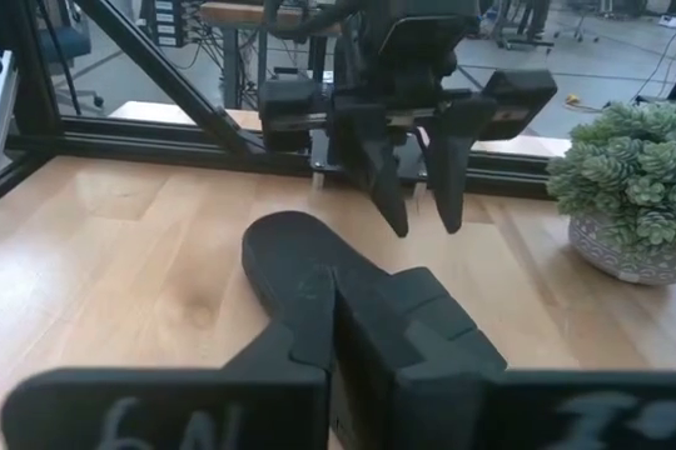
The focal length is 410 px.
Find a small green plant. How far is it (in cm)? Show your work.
Location: (624, 176)
Opposite edges: (622, 104), (622, 253)
Size in the image = 253 - 104 = 149 px
True size ≈ 10.6 cm
Depth = focal length × true size / size in the image = 410 × 10.6 / 149 = 29.2 cm
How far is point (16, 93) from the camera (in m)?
0.407
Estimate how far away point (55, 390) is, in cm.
3.7
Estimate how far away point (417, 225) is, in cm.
37.6
